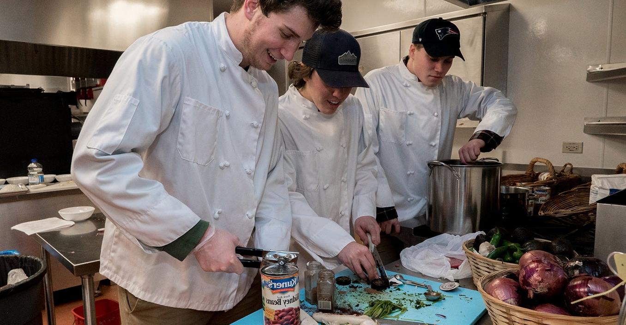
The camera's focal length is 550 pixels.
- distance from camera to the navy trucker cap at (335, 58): 1.64 metres
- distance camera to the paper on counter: 2.07 metres
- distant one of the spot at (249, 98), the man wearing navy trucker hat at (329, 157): The man wearing navy trucker hat at (329, 157)
